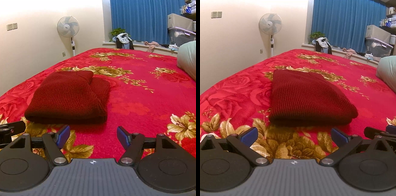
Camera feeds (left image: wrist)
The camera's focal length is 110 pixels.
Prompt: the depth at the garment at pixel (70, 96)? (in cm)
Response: 31.0 cm

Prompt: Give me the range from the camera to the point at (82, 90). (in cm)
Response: 32.2 cm

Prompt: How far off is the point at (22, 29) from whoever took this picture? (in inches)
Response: 43.2 in

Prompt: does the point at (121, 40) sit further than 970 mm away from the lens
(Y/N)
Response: Y

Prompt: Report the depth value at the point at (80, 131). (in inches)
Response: 11.4 in

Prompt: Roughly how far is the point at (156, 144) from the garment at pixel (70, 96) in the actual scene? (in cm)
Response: 27.0 cm

